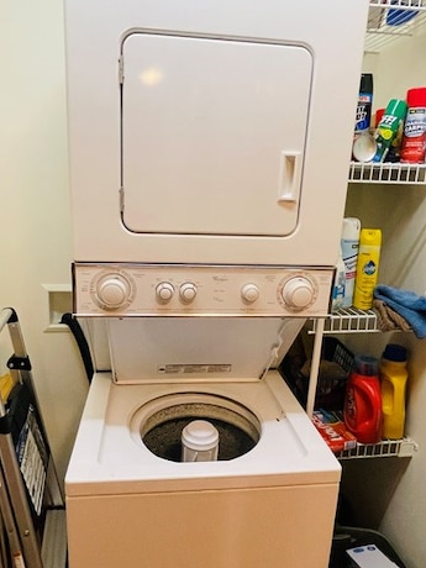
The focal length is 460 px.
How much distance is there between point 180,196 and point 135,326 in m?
0.44

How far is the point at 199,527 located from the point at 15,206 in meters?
1.30

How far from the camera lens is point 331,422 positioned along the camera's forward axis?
1651 mm

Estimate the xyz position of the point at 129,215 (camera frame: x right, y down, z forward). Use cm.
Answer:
(-20, -16, 108)

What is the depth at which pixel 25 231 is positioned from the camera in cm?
175

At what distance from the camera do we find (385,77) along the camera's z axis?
1769 millimetres

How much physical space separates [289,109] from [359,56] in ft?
0.67

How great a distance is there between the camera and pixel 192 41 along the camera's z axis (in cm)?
102

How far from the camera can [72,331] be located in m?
1.82

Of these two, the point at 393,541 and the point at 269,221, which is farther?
the point at 393,541

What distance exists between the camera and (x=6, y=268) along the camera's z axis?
1.77 m

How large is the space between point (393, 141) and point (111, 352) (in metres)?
1.09

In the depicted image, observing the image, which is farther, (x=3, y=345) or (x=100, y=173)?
(x=3, y=345)

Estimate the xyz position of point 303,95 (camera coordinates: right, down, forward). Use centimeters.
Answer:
(21, -44, 109)

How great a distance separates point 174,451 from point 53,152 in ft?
3.79

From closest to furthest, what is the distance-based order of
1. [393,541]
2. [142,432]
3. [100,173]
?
1. [100,173]
2. [142,432]
3. [393,541]

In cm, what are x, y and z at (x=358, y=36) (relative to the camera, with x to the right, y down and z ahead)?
(33, -57, 108)

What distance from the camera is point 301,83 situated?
42.5 inches

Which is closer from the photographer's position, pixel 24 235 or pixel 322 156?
pixel 322 156

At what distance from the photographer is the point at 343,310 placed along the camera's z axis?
1.49 m

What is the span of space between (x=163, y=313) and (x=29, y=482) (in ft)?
2.23

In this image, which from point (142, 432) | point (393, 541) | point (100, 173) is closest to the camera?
point (100, 173)

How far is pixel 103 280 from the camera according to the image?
1.11m
